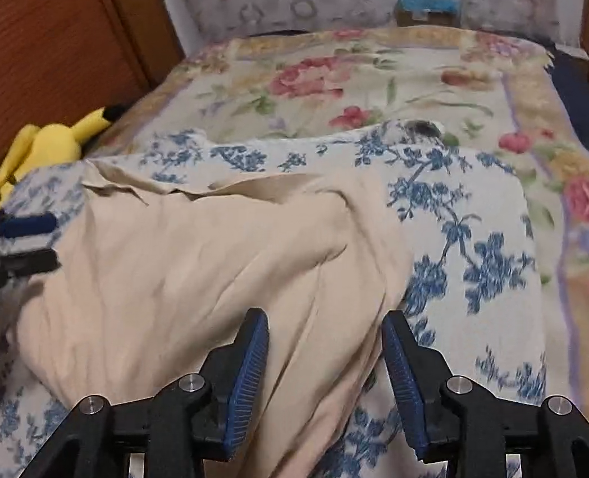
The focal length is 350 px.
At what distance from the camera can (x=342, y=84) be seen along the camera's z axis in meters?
0.879

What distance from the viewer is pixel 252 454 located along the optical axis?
0.108 metres

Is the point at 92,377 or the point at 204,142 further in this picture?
the point at 204,142

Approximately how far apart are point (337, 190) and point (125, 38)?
1353mm

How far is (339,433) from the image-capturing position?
129 mm

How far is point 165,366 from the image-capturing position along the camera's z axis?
12.4 cm

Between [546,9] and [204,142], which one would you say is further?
[546,9]

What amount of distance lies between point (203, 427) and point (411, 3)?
1900 mm

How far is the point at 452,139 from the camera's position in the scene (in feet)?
2.101

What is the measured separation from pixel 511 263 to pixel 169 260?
0.598 feet

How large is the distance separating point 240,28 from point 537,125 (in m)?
1.859

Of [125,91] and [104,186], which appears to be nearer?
[104,186]

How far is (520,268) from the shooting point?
166 mm

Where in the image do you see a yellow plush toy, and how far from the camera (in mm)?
[53,143], 727 mm

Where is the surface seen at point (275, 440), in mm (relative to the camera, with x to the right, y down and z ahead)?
(-8, 72, 109)

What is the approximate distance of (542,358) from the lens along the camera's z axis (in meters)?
0.134

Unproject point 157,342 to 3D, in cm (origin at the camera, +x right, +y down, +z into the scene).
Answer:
(-5.6, 4.2, 12.8)

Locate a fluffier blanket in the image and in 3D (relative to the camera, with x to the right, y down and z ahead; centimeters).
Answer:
[361, 93], at (17.0, -37.7, 82.7)

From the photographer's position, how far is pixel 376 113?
2.478ft
